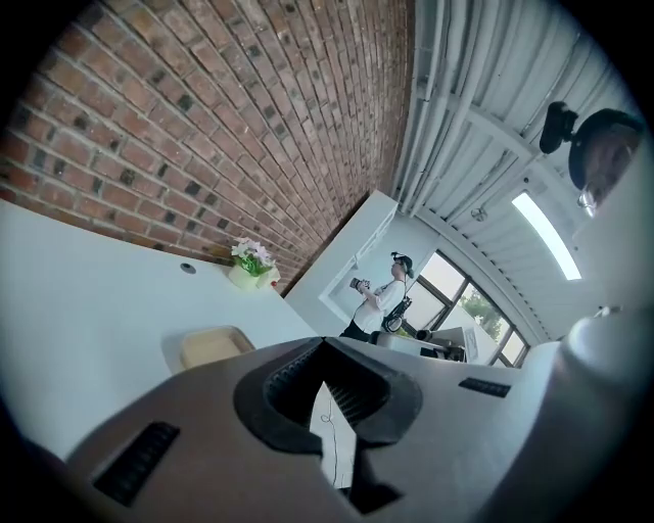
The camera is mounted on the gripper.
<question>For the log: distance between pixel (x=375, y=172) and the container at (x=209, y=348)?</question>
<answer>1608 mm or so.</answer>
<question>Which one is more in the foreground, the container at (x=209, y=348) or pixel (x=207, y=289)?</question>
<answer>Closer: the container at (x=209, y=348)</answer>
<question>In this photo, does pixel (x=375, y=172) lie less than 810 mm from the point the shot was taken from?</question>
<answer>Nope</answer>
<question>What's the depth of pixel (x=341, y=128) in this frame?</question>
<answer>637 mm or so.</answer>
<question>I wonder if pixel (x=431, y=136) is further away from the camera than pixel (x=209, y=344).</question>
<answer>Yep</answer>
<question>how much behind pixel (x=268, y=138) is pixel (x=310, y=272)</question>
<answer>Depth difference is 933 mm.</answer>
